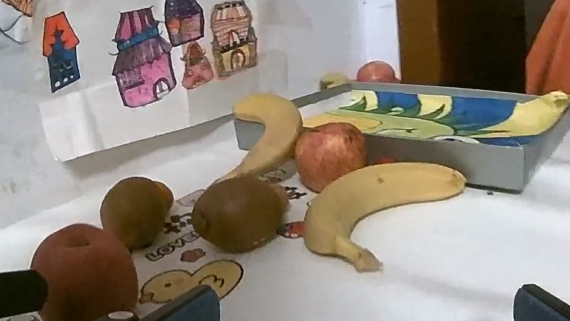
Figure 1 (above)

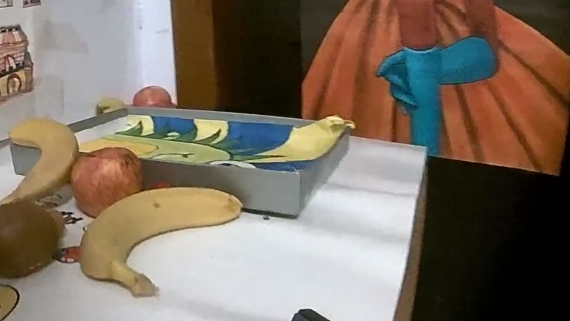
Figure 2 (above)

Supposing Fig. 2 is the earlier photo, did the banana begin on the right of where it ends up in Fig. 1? no
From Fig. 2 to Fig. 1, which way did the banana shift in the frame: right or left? right
